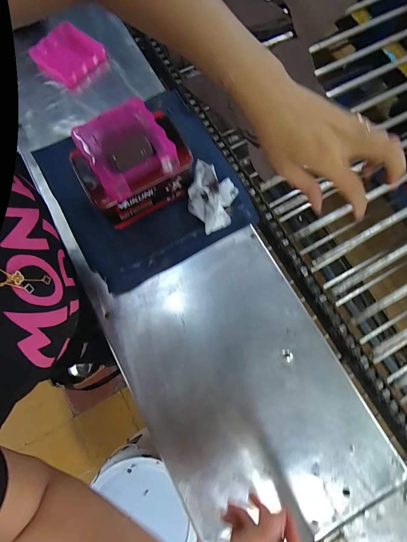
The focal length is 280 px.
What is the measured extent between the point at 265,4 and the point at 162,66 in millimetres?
295

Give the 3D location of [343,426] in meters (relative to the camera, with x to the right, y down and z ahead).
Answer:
(0.209, 0.231, 0.413)

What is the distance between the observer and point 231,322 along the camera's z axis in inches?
17.65

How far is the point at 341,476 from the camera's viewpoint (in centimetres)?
39.5

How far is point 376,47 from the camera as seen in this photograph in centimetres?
60.9

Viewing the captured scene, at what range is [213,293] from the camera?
0.459 metres

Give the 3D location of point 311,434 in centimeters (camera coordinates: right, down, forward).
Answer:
(15.9, 24.0, 40.8)

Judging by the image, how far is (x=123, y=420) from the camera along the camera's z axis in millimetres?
1104

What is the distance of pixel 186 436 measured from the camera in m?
0.408

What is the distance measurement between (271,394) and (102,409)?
3.127 ft

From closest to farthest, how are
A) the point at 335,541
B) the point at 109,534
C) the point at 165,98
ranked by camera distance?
the point at 109,534 → the point at 335,541 → the point at 165,98

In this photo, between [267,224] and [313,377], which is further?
[267,224]

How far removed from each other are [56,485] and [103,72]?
0.707 meters

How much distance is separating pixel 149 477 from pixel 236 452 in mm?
457

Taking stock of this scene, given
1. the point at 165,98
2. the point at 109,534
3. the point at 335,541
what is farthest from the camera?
the point at 165,98

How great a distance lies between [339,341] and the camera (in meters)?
0.461

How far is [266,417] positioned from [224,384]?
76 millimetres

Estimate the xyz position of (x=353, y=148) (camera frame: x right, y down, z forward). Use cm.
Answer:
(13.4, -10.9, 24.7)

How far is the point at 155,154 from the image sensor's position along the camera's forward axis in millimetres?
364

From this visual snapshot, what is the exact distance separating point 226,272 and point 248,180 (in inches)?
7.63

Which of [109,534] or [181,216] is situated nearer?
[109,534]

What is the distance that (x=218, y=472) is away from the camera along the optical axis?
0.393m

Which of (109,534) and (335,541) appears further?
(335,541)
